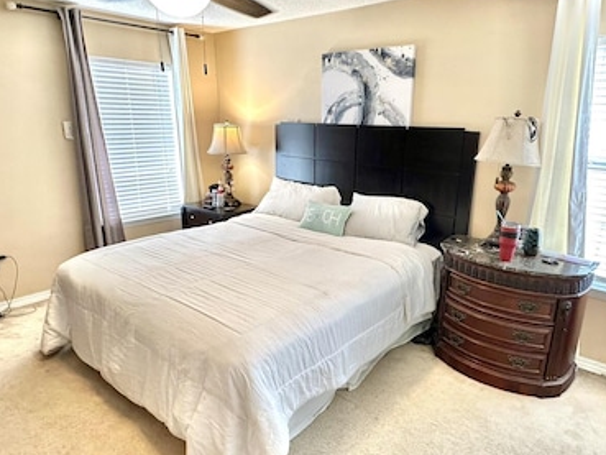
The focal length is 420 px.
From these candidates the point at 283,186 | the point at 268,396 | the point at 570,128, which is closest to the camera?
the point at 268,396

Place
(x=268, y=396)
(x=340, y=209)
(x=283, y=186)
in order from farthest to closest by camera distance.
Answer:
(x=283, y=186) > (x=340, y=209) > (x=268, y=396)

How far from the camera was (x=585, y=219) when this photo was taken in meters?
2.39

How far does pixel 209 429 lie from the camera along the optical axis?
5.47 ft

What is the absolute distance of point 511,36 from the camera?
2.62 metres

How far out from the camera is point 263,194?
4.47 m

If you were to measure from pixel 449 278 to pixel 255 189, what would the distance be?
8.35ft

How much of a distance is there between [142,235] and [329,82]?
239 cm

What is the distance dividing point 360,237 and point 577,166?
4.76ft

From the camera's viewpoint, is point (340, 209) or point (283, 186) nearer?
point (340, 209)

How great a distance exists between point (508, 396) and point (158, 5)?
2692 mm

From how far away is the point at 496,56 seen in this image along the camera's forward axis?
269 cm

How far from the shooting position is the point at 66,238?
154 inches

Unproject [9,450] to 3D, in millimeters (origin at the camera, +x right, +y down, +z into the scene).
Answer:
(-1345, 1043, 2030)

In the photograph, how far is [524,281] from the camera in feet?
7.12

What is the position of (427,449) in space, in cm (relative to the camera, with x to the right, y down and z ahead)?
(61, 107, 193)

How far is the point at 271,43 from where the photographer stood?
4.07 meters

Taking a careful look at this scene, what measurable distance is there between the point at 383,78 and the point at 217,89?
7.19 ft

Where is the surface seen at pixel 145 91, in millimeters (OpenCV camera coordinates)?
(-1462, -1282, 4198)

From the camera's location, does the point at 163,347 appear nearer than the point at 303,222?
Yes

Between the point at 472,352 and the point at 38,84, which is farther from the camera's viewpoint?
the point at 38,84

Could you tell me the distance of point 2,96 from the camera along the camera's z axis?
3.43 meters

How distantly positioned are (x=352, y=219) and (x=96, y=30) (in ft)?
9.09
